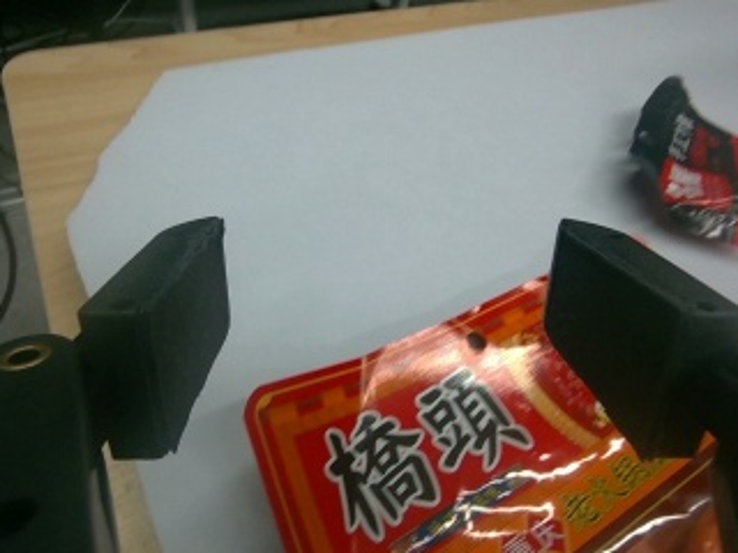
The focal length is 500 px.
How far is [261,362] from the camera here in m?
0.173

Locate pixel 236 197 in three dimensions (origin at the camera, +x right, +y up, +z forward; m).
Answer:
(-0.060, 0.036, 0.224)

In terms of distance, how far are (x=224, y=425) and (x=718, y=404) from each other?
0.130 m

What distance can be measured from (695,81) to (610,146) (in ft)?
0.443

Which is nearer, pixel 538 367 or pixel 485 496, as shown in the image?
pixel 485 496

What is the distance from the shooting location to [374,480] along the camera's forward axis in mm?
144

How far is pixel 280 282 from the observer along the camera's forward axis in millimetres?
197

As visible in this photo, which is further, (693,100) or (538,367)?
(693,100)

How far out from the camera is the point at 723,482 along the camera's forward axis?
0.070 meters

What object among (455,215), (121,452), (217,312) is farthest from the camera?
(455,215)

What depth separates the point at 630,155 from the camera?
0.874 feet

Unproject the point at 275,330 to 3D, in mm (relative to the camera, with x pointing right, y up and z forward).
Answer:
(-34, -20, 182)

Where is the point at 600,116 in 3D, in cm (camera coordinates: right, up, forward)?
(14.6, 10.1, 31.8)

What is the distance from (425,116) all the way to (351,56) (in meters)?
0.074

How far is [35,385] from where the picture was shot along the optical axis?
0.209 ft

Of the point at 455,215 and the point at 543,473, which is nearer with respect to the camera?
the point at 543,473

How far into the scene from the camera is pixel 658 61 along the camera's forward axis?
38.2 cm

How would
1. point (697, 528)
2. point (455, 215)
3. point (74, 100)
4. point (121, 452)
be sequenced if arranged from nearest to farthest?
point (121, 452), point (697, 528), point (455, 215), point (74, 100)

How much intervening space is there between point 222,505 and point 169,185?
143 mm

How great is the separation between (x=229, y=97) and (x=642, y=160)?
0.224m

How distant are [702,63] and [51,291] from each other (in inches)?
18.29

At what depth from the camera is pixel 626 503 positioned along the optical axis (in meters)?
0.149

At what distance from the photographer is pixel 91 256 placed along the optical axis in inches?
7.56
